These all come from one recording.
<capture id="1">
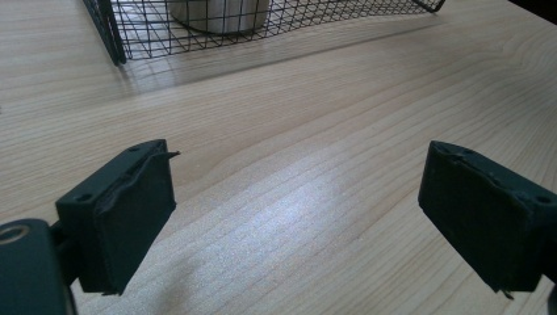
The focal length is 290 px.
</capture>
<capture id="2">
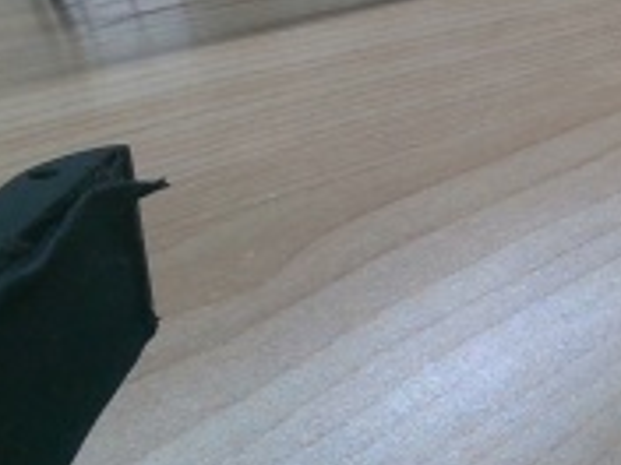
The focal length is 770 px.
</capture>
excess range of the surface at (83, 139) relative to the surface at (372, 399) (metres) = 0.04
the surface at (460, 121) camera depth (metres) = 0.19
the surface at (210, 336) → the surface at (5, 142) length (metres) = 0.07
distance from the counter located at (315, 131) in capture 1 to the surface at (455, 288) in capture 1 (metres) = 0.11
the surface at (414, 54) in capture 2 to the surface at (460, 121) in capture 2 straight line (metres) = 0.03
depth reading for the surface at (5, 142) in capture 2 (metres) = 0.18
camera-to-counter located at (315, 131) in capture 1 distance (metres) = 0.19
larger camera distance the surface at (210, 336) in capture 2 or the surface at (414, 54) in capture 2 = surface at (414, 54) in capture 2
